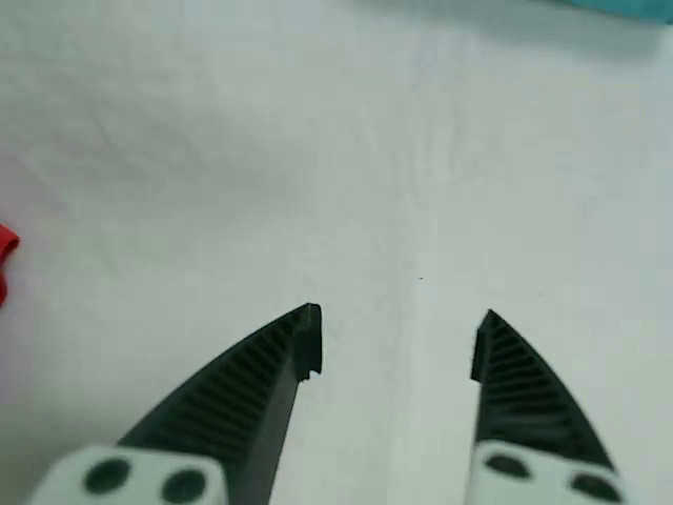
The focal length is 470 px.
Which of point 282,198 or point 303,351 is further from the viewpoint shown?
point 282,198

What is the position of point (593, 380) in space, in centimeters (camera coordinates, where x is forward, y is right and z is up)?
(22.4, 11.6, -6.0)

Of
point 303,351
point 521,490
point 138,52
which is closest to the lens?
point 521,490

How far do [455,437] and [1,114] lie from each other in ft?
0.80

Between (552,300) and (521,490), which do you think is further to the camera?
(552,300)

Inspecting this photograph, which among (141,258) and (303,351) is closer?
(303,351)

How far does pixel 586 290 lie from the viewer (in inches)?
8.53

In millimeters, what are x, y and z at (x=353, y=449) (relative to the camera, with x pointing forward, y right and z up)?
(225, 3, -93)

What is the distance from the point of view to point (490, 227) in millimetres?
210

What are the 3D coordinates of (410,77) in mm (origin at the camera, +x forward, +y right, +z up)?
(199, 27, 73)

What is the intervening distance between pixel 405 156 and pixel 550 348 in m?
0.11

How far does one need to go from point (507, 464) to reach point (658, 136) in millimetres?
191

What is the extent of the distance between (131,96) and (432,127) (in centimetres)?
12.5

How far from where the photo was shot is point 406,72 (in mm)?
198

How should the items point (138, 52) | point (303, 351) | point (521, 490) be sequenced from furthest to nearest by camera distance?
1. point (138, 52)
2. point (303, 351)
3. point (521, 490)

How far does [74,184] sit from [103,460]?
0.16 m

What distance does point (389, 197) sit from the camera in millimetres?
206

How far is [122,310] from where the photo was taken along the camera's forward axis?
0.21 metres

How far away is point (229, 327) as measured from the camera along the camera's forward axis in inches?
8.38

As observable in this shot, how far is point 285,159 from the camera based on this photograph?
0.20 metres

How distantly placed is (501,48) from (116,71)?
6.23 inches

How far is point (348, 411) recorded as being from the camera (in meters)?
0.22

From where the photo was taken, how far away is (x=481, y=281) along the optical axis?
0.21 meters
